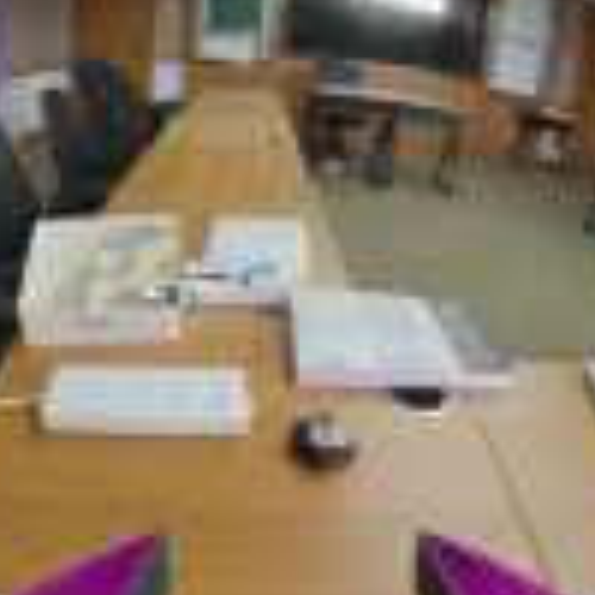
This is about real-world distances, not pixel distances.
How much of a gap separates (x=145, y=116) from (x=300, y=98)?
3.140 m

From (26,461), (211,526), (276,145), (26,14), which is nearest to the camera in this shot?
(211,526)

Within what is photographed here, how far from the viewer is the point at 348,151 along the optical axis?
4.773m

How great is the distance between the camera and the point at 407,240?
316.6cm

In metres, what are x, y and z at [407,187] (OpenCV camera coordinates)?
(0.923, -0.940, 4.273)

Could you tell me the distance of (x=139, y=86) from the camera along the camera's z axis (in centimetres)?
520.9

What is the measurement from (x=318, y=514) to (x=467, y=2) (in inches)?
240.51

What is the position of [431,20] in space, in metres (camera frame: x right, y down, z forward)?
(1.473, -3.123, 5.094)

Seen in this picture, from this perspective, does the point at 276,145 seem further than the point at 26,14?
No

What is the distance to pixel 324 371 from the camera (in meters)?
0.605

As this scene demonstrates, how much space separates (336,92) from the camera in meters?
3.782

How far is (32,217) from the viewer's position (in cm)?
149.1

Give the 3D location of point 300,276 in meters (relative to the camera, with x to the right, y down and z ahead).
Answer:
(0.005, -0.035, 0.846)

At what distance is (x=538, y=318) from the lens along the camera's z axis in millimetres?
2471

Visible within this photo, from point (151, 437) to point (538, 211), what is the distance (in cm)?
448.4

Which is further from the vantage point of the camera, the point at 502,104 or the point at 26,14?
the point at 502,104

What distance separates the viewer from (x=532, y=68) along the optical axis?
215.71 inches

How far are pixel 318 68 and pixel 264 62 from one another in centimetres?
80.0

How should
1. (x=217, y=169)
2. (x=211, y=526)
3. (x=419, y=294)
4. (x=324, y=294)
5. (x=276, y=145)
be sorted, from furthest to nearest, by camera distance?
(x=419, y=294) > (x=276, y=145) > (x=217, y=169) > (x=324, y=294) > (x=211, y=526)

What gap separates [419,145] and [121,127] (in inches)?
164.94

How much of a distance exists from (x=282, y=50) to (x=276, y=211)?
15.384ft

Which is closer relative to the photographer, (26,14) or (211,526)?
(211,526)

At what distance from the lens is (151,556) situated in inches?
4.85
